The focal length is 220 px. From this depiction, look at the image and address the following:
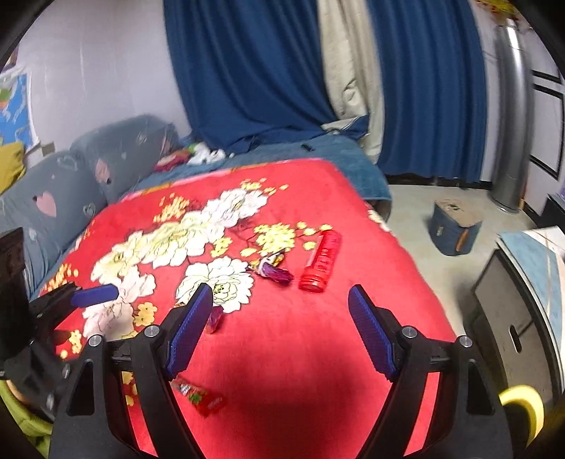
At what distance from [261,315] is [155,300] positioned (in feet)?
0.517

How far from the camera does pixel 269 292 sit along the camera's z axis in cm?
26.8

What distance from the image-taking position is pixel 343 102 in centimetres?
128.2

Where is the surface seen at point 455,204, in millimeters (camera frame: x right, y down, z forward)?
(1021, -161, 958)

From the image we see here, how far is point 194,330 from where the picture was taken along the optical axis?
0.088m

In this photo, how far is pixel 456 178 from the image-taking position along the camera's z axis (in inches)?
59.33

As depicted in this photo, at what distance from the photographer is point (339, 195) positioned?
1.431ft

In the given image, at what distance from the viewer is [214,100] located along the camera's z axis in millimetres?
1330

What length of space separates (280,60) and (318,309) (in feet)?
5.509

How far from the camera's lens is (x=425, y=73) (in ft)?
3.453

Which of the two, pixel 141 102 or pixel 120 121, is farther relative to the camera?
pixel 141 102

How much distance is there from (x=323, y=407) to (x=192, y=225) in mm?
381

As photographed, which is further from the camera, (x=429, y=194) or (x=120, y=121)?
(x=429, y=194)

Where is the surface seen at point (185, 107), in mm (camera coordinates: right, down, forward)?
(-755, -989, 1390)

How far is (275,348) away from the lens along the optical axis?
202 mm

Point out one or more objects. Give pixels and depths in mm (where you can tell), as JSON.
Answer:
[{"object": "blue box", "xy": [451, 230], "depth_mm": 893}, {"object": "red wrapper", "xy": [201, 395], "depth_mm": 143}, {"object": "blanket", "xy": [300, 370], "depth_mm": 178}, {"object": "red tube", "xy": [321, 261], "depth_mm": 270}, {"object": "low table", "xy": [522, 300]}]

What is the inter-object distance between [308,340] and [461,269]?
1.169 m

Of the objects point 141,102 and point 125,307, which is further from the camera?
point 141,102
